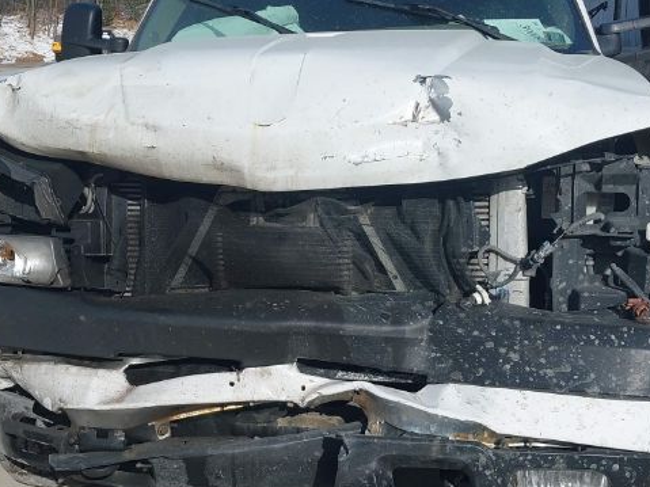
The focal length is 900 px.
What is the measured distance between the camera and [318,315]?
2.30 m

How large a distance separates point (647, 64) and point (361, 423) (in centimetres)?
224

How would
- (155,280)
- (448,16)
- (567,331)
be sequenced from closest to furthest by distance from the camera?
(567,331)
(155,280)
(448,16)

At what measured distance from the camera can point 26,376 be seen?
2.55m

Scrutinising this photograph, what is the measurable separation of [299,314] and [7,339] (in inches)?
32.5

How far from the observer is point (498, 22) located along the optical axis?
360 cm

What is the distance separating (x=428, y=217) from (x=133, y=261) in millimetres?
890

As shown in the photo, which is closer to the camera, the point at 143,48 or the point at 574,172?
the point at 574,172

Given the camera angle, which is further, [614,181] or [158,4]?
[158,4]

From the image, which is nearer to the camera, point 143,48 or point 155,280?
point 155,280

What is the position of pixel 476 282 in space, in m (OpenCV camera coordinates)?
(0.43, 0.11, 2.54)

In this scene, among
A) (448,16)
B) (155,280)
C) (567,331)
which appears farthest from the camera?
(448,16)

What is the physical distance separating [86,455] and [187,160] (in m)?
0.89

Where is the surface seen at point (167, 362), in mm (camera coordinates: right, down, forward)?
(-439, 332, 2482)

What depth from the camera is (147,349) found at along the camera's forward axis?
7.73ft

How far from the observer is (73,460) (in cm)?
252

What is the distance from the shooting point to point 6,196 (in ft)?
8.73

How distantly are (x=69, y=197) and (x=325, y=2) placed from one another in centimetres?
163

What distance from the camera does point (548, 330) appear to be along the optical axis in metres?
2.25

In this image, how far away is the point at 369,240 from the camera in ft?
8.41

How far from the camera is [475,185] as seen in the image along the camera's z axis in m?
2.54

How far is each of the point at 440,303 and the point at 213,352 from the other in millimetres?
623

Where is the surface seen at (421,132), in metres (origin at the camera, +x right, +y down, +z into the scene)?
(0.24, -0.28, 2.27)
